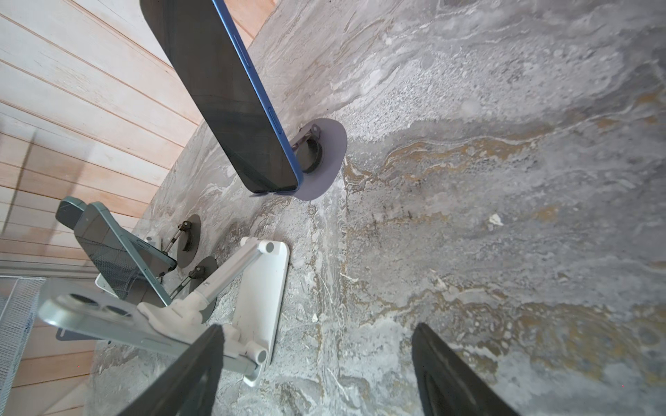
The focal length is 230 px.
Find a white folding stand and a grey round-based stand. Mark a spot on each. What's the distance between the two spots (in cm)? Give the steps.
White folding stand: at (260, 260), depth ≈ 24.3 cm
Grey round-based stand: at (317, 181), depth ≈ 22.9 cm
Gap across the image ≈ 9.7 cm
Depth gap = 24.3 − 22.9 = 1.4 cm
Straight-line distance = √(gap across the image² + depth gap²) = √(9.7² + 1.4²) = 9.8 cm
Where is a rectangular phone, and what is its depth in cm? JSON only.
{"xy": [193, 26], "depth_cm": 14.0}
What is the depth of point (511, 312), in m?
0.117
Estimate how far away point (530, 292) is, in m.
0.114
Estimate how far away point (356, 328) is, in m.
0.167
